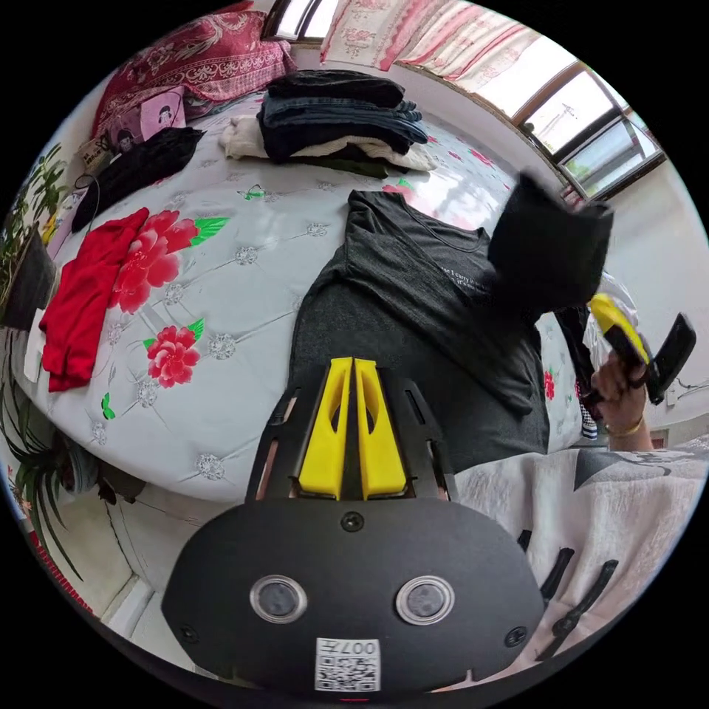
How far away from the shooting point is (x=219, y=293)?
0.252 m

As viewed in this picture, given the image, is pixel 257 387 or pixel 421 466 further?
pixel 257 387

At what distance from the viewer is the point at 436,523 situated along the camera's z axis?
4.5 centimetres

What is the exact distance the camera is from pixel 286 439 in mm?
74

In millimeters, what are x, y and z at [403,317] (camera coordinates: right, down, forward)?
(72, -70, 319)

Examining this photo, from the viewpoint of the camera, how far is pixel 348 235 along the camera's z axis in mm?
313

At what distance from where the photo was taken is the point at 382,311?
31.5cm

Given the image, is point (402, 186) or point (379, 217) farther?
point (402, 186)

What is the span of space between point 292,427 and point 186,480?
25.7 cm

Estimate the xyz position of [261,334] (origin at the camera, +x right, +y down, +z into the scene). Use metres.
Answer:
(-0.130, -0.037, 0.260)

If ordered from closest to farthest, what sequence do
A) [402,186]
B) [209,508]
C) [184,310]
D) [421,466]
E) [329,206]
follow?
[421,466] → [209,508] → [184,310] → [329,206] → [402,186]

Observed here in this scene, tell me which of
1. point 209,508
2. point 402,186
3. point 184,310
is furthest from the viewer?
point 402,186

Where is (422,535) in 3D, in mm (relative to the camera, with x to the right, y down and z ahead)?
(18, 47, 42)

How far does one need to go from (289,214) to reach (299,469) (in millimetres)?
407

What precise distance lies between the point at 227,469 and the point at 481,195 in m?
1.139

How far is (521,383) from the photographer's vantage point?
38.8cm

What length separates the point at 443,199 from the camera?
483 mm

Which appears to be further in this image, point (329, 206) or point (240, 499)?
point (329, 206)

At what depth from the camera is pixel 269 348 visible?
0.259m

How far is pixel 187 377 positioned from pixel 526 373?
25.84 inches

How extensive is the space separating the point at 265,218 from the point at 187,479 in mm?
423

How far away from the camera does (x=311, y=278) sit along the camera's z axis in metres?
0.299

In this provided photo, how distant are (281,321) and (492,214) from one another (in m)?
0.856
